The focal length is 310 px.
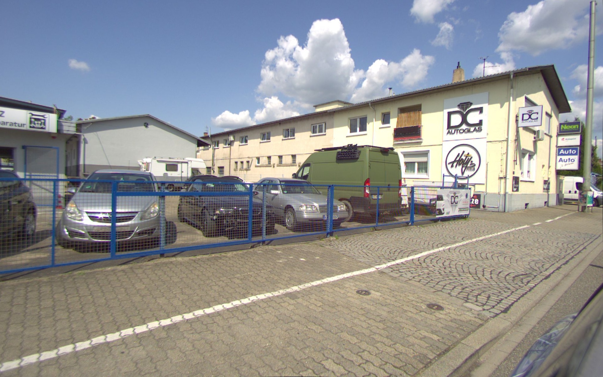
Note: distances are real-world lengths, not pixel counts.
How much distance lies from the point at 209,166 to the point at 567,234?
41.3 m

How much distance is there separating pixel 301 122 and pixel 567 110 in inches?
835

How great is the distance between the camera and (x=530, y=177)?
18634 millimetres

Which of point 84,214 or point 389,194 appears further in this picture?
point 389,194

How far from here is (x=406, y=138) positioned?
2130 centimetres

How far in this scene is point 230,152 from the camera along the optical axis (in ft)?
132

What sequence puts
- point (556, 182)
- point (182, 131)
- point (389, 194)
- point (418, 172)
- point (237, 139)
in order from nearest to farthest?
point (389, 194) < point (418, 172) < point (556, 182) < point (182, 131) < point (237, 139)

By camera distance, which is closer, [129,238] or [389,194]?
[129,238]

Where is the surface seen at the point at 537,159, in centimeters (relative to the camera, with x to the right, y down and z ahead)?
(1506, -155, 1954)

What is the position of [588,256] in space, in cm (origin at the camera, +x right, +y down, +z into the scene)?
(644, 152, 689)

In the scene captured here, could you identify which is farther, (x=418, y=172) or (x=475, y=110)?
(x=418, y=172)

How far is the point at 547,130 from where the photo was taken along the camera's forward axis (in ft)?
62.1

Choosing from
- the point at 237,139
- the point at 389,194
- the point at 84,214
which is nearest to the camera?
the point at 84,214

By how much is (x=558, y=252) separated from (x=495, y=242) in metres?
1.22

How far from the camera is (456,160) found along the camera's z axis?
1887 centimetres

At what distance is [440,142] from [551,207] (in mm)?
8562

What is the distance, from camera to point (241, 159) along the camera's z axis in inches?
1511

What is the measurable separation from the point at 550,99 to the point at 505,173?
8779 mm

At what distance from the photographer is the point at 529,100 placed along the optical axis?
1839cm

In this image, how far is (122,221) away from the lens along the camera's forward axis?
5.41 meters

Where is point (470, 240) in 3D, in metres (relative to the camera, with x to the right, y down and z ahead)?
(4.53, 1.39, 8.14)

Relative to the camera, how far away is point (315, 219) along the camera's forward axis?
8.30 metres

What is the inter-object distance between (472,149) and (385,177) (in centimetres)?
1055
